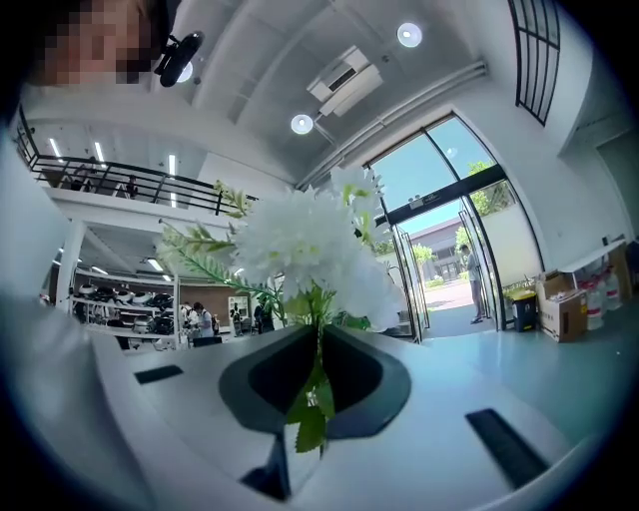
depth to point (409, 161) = 300 centimeters
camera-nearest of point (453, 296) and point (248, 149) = point (453, 296)
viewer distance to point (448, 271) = 256 centimeters
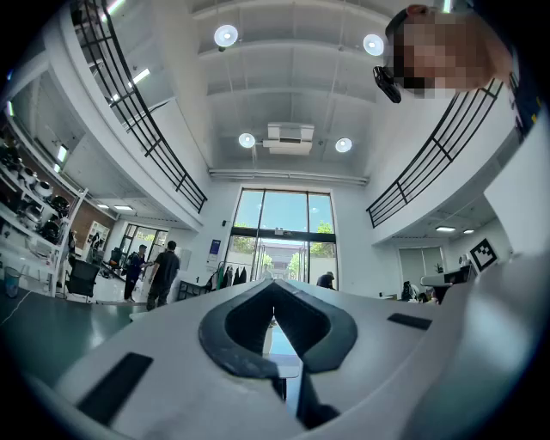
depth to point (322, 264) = 388 centimeters
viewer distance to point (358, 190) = 479 centimeters
